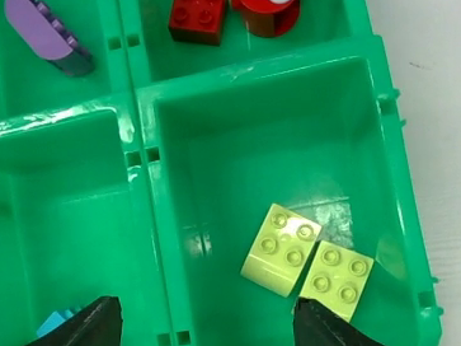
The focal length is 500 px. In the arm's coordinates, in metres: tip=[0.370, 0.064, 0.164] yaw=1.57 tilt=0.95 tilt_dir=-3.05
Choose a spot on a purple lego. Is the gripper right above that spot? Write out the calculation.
Purple lego: pixel (46, 28)
Spot straight below the gripper: (246, 296)
Offset right in the image ~ -0.117 m
Offset up in the image ~ 0.165 m
Image right, in the arm's axes = (cos(yaw), sin(yaw)) = (cos(1.57), sin(1.57)) = (0.001, 1.000)
Image up, in the arm's axes = (-sin(yaw), cos(yaw)) = (-1.000, 0.001)
Move = offset right * image right + offset up * image up = -0.117 * (0.001, 1.000) + 0.165 * (-1.000, 0.001) = (-0.165, -0.117) m
Goal = tip + move = (0.370, 0.064) + (-0.165, -0.117) = (0.205, -0.053) m
Distance to move = sqrt((-0.165)**2 + (-0.117)**2) = 0.202 m
Lined up (within 0.02 m)? 0.202 >= 0.02, so no
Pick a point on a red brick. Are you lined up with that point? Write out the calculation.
Red brick: pixel (198, 10)
Spot straight below the gripper: (246, 296)
Offset right in the image ~ -0.024 m
Offset up in the image ~ 0.176 m
Image right, in the arm's axes = (cos(yaw), sin(yaw)) = (cos(1.57), sin(1.57)) = (0.001, 1.000)
Image up, in the arm's axes = (-sin(yaw), cos(yaw)) = (-1.000, 0.001)
Move = offset right * image right + offset up * image up = -0.024 * (0.001, 1.000) + 0.176 * (-1.000, 0.001) = (-0.176, -0.024) m
Goal = tip + move = (0.370, 0.064) + (-0.176, -0.024) = (0.194, 0.040) m
Distance to move = sqrt((-0.176)**2 + (-0.024)**2) = 0.178 m
Lined up (within 0.02 m)? 0.178 >= 0.02, so no
